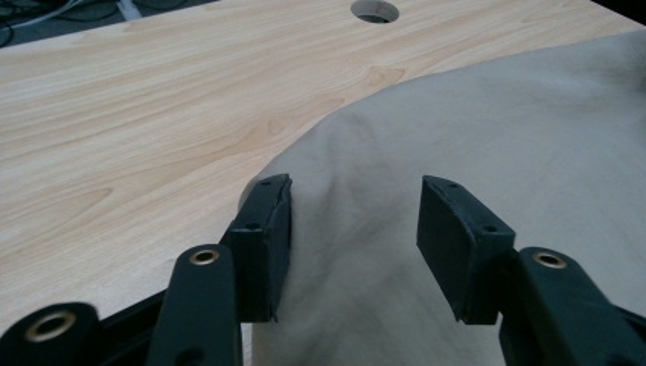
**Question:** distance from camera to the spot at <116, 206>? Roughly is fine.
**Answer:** about 18 centimeters

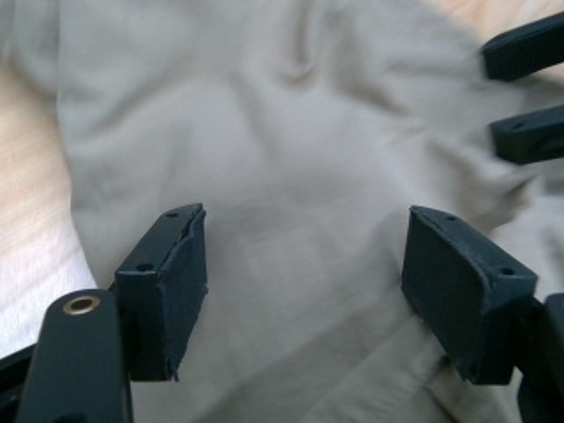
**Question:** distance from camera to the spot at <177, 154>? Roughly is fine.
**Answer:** about 15 centimeters

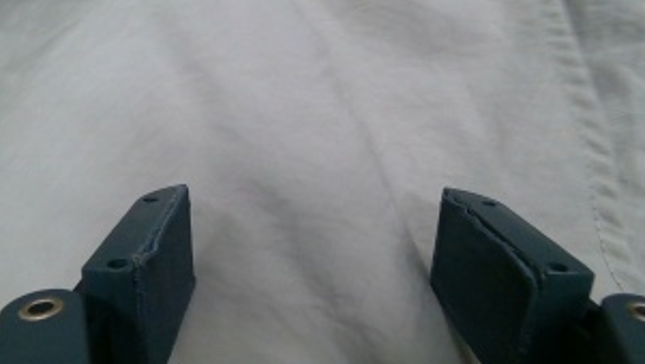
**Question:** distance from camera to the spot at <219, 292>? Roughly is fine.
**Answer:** about 14 centimeters

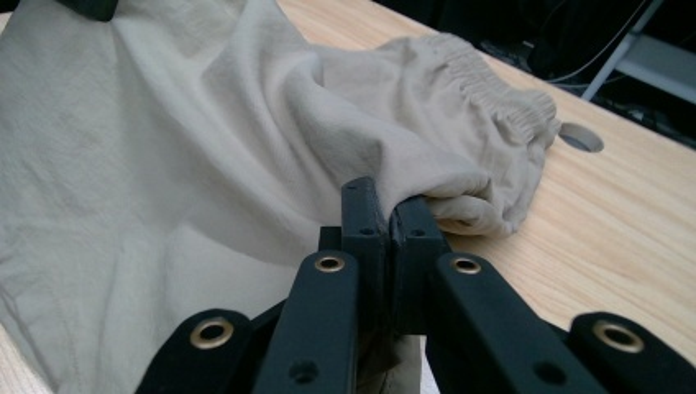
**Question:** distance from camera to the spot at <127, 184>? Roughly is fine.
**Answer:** about 18 centimeters

